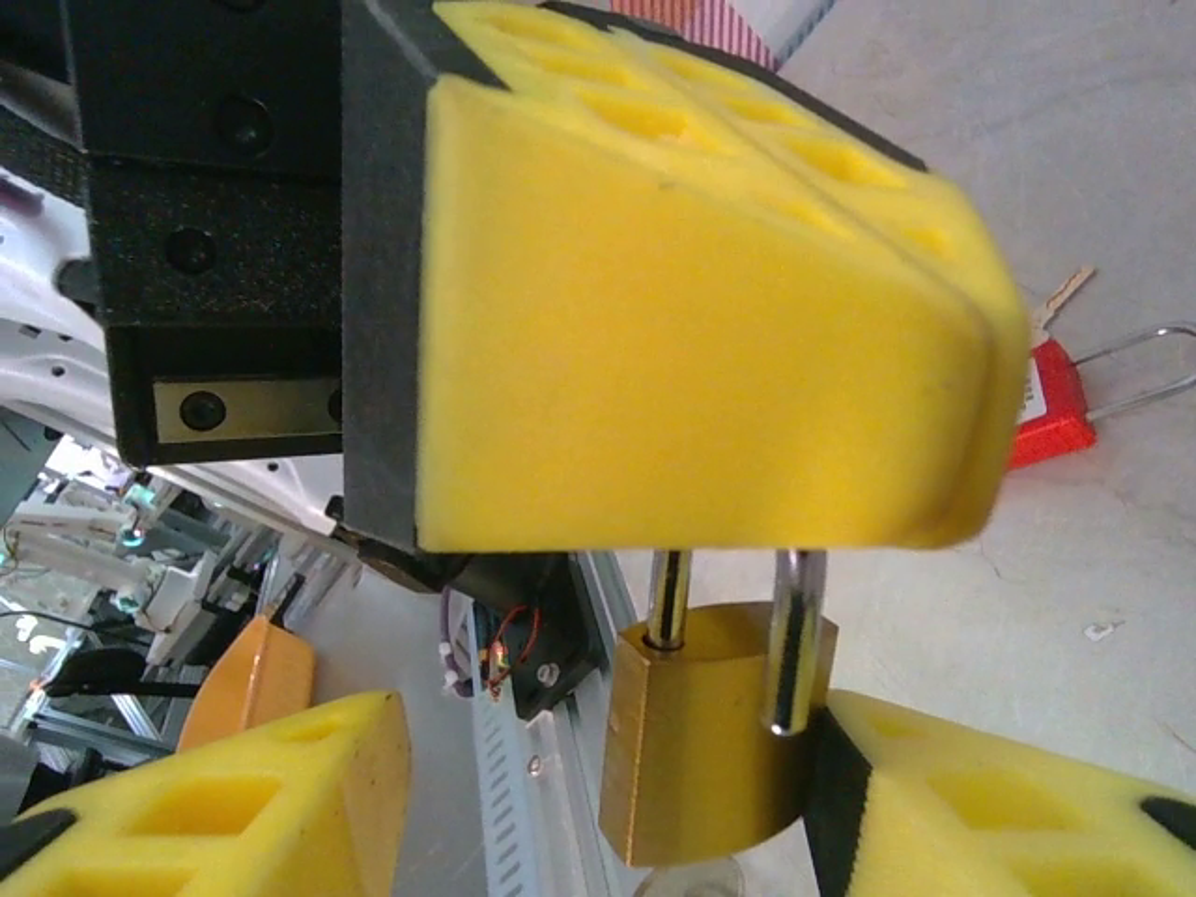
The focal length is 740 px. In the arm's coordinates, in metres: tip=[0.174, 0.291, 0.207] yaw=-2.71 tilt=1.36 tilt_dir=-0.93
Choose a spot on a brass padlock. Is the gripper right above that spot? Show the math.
Brass padlock: at (696, 755)
Where the gripper would land: below the image
Error right in the image ≈ 0.018 m
Error up in the image ≈ -0.011 m, ignoring height (the point only appears above the landing spot because of the viewpoint)
Image right, in the arm's axes = (cos(yaw), sin(yaw)) = (cos(-2.71), sin(-2.71)) = (-0.908, -0.418)
Image up, in the arm's axes = (-sin(yaw), cos(yaw)) = (0.418, -0.908)
Move = error right × image right + error up × image up = 0.018 × (-0.908, -0.418) + (-0.011) × (0.418, -0.908) = (-0.021, 0.002) m
New position = tip + move = (0.174, 0.291) + (-0.021, 0.002) = (0.153, 0.293) m
Length of the move = √((-0.021)² + 0.002²) = 0.021 m
Lined up (within 0.02 m)? 0.021 ≥ 0.02, so no
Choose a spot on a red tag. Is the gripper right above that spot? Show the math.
Red tag: at (1053, 412)
Where the gripper would land: below the image
Error right in the image ≈ 0.058 m
Error up in the image ≈ 0.154 m
Image right, in the arm's axes = (cos(yaw), sin(yaw)) = (cos(-2.71), sin(-2.71)) = (-0.908, -0.418)
Image up, in the arm's axes = (-sin(yaw), cos(yaw)) = (0.418, -0.908)
Move = error right × image right + error up × image up = 0.058 × (-0.908, -0.418) + 0.154 × (0.418, -0.908) = (0.012, -0.164) m
New position = tip + move = (0.174, 0.291) + (0.012, -0.164) = (0.186, 0.127) m
Length of the move = √(0.012² + (-0.164)²) = 0.164 m
Lined up (within 0.02 m)? 0.164 ≥ 0.02, so no
